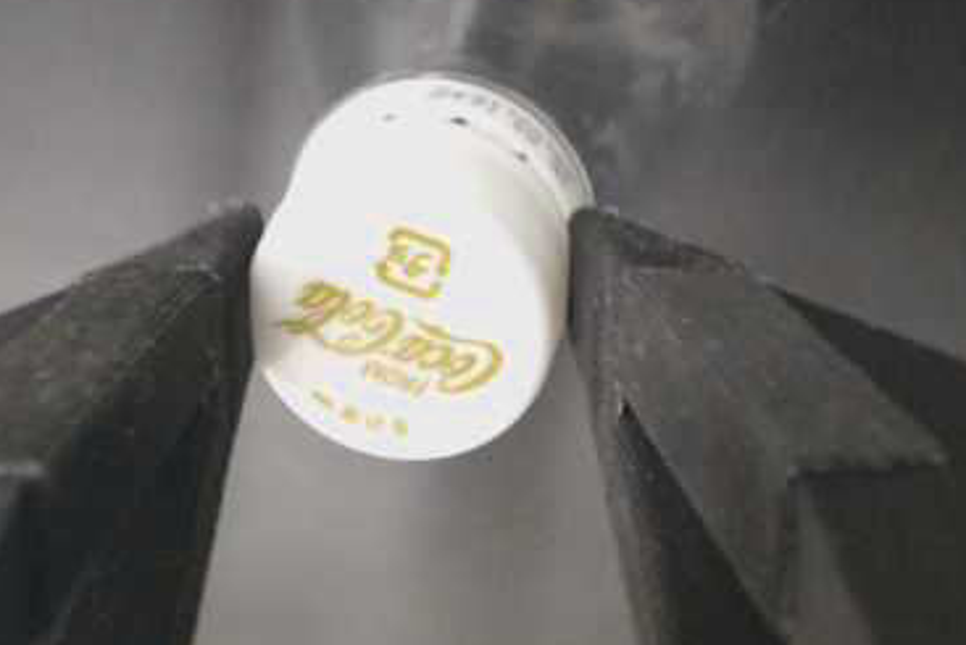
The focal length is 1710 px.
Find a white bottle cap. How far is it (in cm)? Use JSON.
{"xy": [414, 301], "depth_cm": 15.1}
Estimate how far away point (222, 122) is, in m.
0.380
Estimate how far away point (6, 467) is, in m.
0.091
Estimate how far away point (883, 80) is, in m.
0.344
